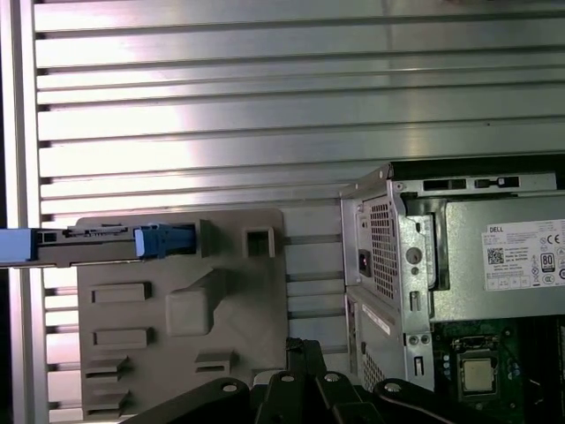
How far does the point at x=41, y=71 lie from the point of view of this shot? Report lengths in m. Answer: 0.378
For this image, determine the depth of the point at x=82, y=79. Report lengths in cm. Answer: 37.8
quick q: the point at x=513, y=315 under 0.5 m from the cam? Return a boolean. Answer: True
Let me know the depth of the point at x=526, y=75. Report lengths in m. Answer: 0.390
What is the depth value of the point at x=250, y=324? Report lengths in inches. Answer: 14.5
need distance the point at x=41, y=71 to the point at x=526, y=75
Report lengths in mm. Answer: 539
